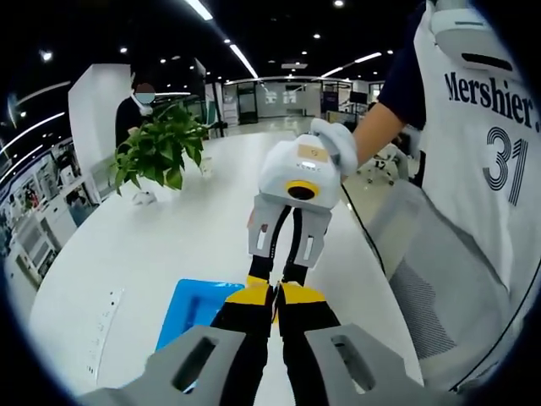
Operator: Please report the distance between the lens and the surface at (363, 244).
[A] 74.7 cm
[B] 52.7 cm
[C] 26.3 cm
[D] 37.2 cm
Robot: [D]
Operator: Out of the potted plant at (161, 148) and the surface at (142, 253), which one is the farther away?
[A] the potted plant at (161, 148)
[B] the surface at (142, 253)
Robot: [A]
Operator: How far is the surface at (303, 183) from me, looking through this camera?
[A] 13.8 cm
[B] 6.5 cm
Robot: [A]
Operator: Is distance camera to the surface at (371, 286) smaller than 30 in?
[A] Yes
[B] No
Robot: [A]
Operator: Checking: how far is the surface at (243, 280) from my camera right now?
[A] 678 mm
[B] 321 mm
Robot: [B]
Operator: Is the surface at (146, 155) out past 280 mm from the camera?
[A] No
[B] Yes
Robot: [B]
